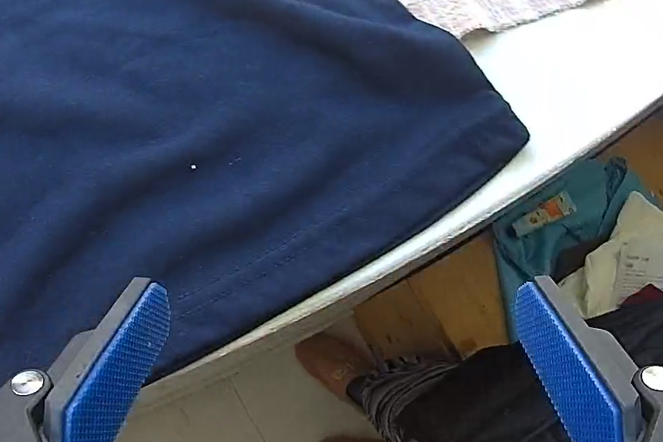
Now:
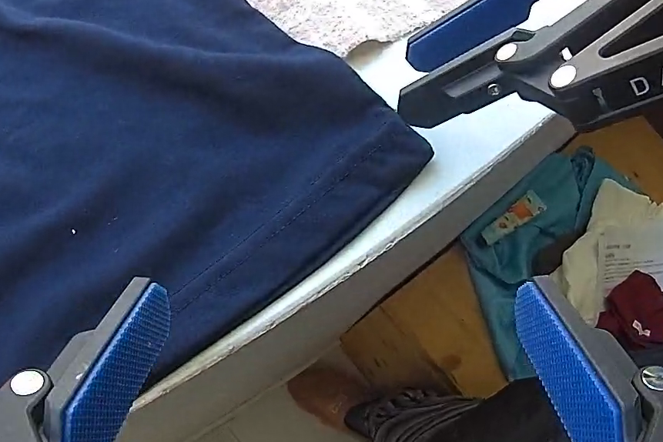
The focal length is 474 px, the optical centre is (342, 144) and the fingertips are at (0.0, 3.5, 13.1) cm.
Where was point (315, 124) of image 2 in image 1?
[432, 97]
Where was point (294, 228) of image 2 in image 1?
[409, 189]
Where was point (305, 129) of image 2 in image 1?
[423, 100]
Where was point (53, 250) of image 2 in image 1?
[168, 183]
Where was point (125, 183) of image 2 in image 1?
[249, 127]
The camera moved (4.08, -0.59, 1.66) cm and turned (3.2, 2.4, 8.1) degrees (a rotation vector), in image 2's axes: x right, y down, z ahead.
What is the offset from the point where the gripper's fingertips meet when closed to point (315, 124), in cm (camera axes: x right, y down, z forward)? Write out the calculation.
In image 1: (432, 97)
Lens distortion: small
Without the rotation = (432, 97) rotated by (-3.2, -2.4, -8.1) degrees = (406, 113)
Disparity in x = 406 - 315 = 91 px
Pixels from centre = 406 - 342 = 64 px
Depth = (focal length * move right - pixels from centre * move ahead) / disparity = (474 * 4.08 - 64 * 1.66) / 91 = (1933.92 - 106.24) / 91 = 1827.68 / 91 = 20.1 cm
Right of the camera = (x - centre x) * depth / focal length = (315 - 342) * 20.1 / 474 = -1.1 cm
Down from the camera = (y - centre y) * depth / focal length = (124 - 144) * 20.1 / 474 = -0.8 cm
Offset = (right, down, depth) - fingertips = (-1.1, -0.8, 20.1) - (0.0, 3.5, 13.1) = (-1.1, -4.3, 7.0) cm
Is that point where the fingertips would close? no
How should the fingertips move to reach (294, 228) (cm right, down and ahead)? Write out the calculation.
In image 1: (409, 189)
Lens distortion: small
Without the rotation = (409, 189) rotated by (-3.2, -2.4, -8.1) degrees = (397, 207)
Disparity in x = 397 - 294 = 103 px
Pixels from centre = 397 - 342 = 55 px
Depth = (focal length * move right - pixels from centre * move ahead) / disparity = (474 * 4.08 - 55 * 1.66) / 103 = (1933.92 - 91.3) / 103 = 1842.62 / 103 = 17.9 cm
Right of the camera = (x - centre x) * depth / focal length = (294 - 342) * 17.9 / 474 = -1.8 cm
Down from the camera = (y - centre y) * depth / focal length = (228 - 144) * 17.9 / 474 = 3.2 cm
Offset = (right, down, depth) - fingertips = (-1.8, 3.2, 17.9) - (0.0, 3.5, 13.1) = (-1.8, -0.3, 4.8) cm
Is that point where the fingertips would close? no
